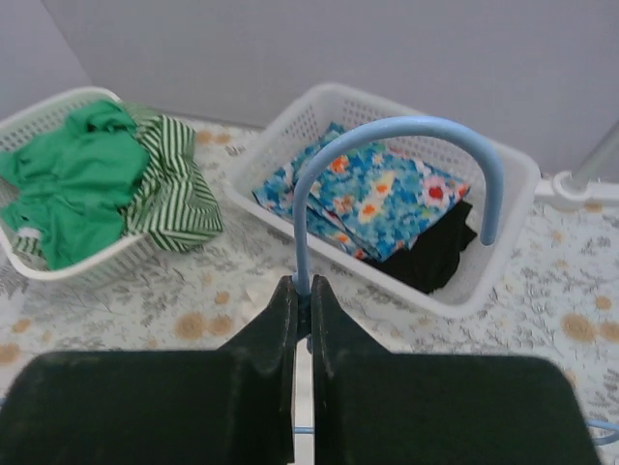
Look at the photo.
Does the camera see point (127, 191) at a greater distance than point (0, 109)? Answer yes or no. No.
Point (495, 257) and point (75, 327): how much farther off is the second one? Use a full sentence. The extra depth of point (75, 327) over point (495, 257) is 8.8 cm.
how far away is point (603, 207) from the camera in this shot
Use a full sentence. From the lens, point (603, 207) is about 57.1 cm away.
